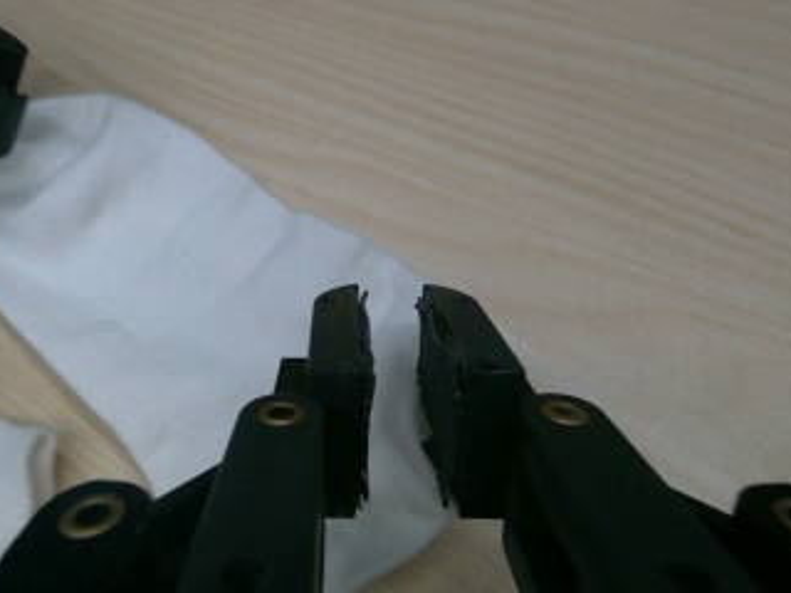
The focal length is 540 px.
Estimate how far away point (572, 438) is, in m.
0.06
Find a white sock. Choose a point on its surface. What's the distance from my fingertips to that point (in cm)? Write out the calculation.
Where the fingertips would meet: pixel (385, 327), depth ≈ 11.2 cm
White sock: pixel (152, 270), depth ≈ 16.2 cm
Forward = object depth - fingertip depth = 16.2 - 11.2 = 5.0 cm
Right of the fingertips ≈ -6.6 cm
Down from the fingertips ≈ -1.4 cm
Total distance = √(forward² + right² + down²) = √(5.0² + (-6.6)² + (-1.4)²) = 8.4 cm
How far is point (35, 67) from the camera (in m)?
0.21
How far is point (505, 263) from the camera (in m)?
0.15
